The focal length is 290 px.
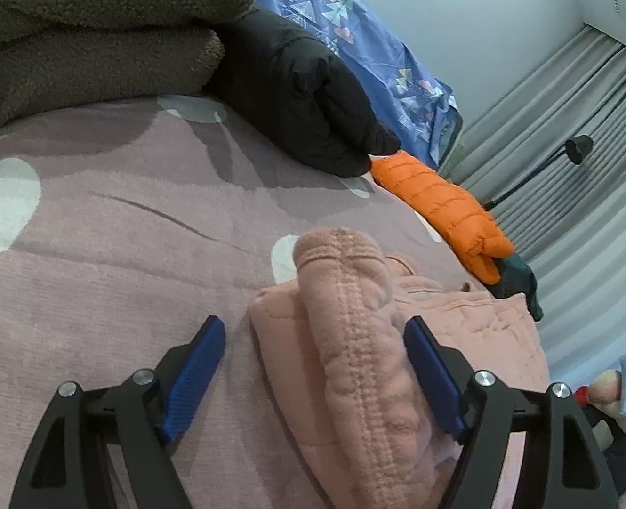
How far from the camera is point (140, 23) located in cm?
11.5

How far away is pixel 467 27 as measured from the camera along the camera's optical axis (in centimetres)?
97.2

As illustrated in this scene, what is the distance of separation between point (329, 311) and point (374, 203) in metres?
0.275

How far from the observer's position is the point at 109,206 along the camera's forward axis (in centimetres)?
11.2

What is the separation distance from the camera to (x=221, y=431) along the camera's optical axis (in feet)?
0.292

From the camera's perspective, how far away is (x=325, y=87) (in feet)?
0.626

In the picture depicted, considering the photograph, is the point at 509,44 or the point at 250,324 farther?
the point at 509,44

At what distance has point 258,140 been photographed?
24.0 centimetres

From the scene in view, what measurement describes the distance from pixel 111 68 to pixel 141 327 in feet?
0.550

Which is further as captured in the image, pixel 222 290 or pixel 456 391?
pixel 222 290

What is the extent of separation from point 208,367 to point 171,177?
111 mm

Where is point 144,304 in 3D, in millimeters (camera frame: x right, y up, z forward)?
(-67, -21, 100)

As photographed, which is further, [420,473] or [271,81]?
[271,81]

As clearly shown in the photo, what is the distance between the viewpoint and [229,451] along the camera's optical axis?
0.086 meters

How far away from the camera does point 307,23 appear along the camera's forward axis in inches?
29.18

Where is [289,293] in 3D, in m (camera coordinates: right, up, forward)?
(-0.009, -0.015, 0.111)

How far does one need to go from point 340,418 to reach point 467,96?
1.814m
